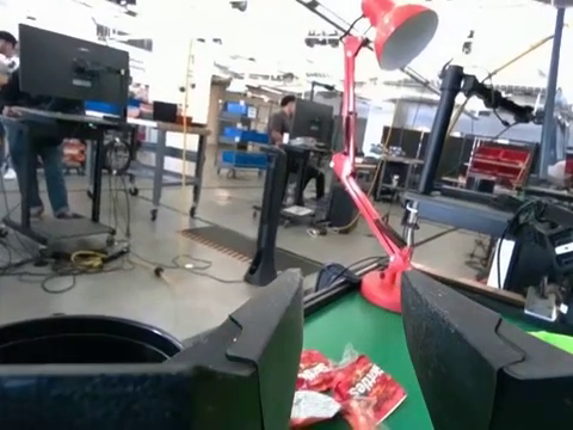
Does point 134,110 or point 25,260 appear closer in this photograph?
point 25,260

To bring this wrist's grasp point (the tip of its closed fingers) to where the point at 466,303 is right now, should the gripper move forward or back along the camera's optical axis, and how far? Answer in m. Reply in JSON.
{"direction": "back", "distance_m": 0.029}

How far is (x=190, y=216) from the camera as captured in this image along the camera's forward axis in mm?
4903

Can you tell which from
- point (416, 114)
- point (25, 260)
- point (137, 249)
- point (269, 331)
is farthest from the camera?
point (416, 114)

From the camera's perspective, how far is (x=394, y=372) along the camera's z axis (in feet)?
1.47

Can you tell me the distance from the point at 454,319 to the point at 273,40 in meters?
5.70

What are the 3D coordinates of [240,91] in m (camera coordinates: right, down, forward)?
(-0.695, -1.904, 6.053)

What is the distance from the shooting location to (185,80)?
188.88 inches

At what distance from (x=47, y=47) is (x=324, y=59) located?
10.835ft

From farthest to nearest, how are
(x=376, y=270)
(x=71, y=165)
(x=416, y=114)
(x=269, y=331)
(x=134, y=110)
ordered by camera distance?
(x=416, y=114), (x=71, y=165), (x=134, y=110), (x=376, y=270), (x=269, y=331)

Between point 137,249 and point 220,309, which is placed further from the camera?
point 137,249

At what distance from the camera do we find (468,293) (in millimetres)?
779

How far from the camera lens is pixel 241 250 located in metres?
3.97

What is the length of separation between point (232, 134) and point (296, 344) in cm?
601.8

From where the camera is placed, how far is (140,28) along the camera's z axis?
4.75 meters

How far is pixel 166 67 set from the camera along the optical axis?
486.3cm

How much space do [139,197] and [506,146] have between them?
4.71m

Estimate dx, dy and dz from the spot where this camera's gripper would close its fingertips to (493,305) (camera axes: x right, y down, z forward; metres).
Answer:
(0.383, 0.155, 0.608)

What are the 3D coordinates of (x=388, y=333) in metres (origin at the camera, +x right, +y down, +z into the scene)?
(0.145, 0.169, 0.537)

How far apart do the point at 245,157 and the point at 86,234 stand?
295.5 centimetres

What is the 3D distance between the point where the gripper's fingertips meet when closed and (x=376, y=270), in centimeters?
70.3

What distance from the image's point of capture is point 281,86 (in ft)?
19.44

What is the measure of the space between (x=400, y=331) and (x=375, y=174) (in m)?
5.04

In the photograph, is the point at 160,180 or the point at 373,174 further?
the point at 373,174

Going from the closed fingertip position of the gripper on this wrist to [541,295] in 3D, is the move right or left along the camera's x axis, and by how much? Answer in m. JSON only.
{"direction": "right", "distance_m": 0.505}

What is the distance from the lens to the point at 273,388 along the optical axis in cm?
6.9

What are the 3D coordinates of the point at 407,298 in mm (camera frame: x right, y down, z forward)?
(31, 21, 97)
